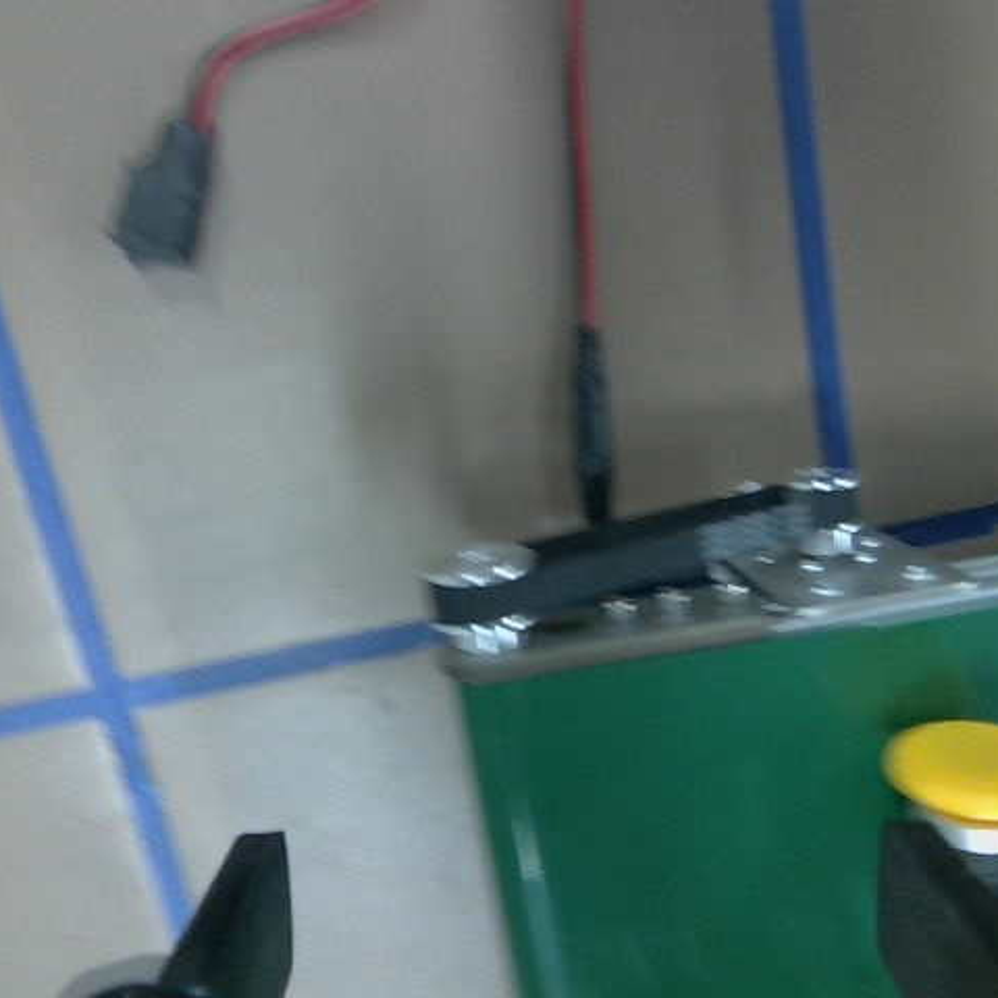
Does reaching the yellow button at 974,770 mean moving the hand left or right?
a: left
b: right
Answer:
b
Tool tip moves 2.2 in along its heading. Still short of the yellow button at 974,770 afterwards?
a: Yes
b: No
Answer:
a
